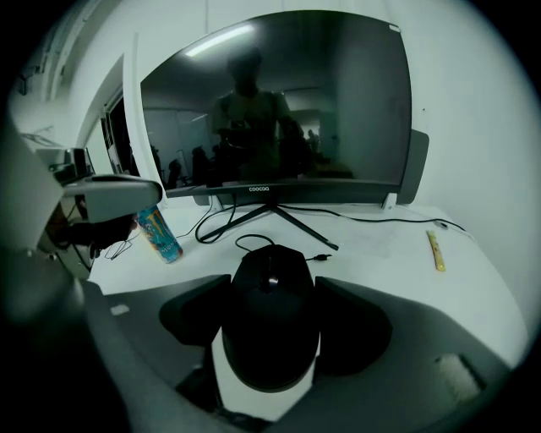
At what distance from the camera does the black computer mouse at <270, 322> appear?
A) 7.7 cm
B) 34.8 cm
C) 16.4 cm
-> A
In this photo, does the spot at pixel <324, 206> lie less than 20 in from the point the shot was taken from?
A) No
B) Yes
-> B
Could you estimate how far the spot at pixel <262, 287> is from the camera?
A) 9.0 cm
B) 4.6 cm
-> A
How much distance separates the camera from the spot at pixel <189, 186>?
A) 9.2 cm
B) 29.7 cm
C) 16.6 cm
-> B
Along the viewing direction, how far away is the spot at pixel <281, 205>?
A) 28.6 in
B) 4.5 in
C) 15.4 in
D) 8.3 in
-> C
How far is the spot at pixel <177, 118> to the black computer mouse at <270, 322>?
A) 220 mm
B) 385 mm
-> B
